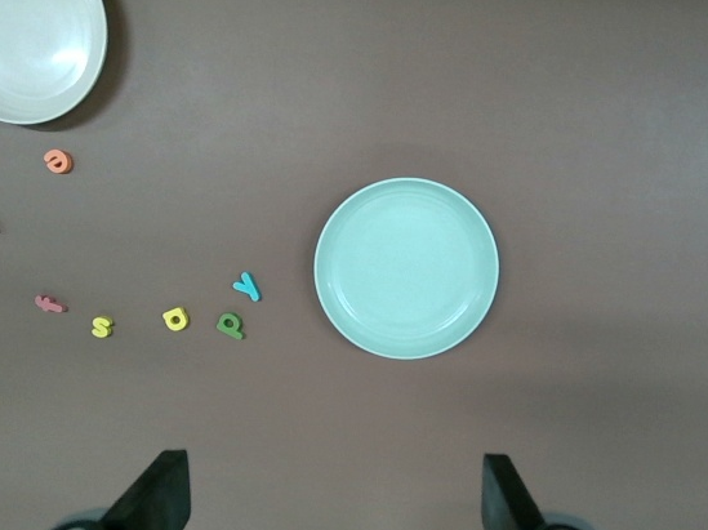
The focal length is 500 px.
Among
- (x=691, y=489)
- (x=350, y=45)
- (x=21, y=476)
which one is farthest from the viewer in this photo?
(x=21, y=476)

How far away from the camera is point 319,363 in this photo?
1.934 feet

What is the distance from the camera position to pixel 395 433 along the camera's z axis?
59.5 centimetres

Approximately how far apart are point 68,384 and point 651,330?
27.56 inches

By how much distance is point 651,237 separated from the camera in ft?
1.748

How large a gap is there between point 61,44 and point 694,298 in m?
0.748

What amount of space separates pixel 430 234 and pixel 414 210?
3.1 cm

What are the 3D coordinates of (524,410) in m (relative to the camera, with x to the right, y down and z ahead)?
(0.201, 0.173, 0.575)

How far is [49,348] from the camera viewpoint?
0.618m

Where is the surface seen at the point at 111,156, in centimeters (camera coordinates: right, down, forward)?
(-27.2, -12.1, 57.3)

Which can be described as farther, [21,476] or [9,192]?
[21,476]

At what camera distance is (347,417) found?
0.597 meters

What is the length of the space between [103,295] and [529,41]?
55.5cm

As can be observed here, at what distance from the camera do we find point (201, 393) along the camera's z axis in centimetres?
61.0

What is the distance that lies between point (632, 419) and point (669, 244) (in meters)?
0.209

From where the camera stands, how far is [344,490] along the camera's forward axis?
2.013ft

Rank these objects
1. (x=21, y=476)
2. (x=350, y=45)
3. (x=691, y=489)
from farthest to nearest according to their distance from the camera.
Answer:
(x=21, y=476), (x=691, y=489), (x=350, y=45)

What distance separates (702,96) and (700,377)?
1.019ft

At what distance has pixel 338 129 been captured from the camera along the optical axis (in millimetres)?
546

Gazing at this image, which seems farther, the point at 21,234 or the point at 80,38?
the point at 21,234

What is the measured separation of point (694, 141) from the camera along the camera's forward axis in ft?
1.687

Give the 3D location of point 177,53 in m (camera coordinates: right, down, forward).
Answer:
(-0.189, -0.227, 0.549)
